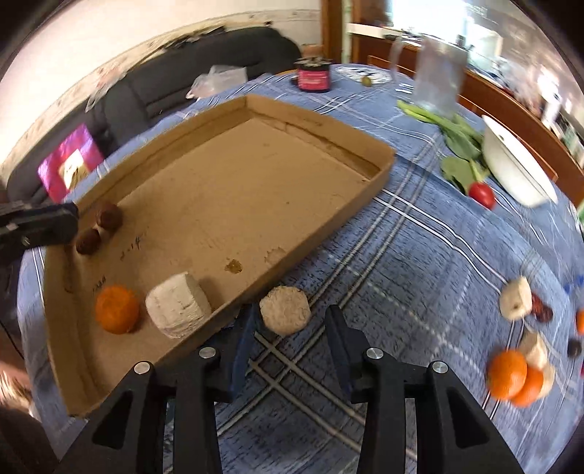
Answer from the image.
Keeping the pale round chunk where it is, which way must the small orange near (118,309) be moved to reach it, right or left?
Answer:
right
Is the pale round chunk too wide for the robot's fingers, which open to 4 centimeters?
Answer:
no
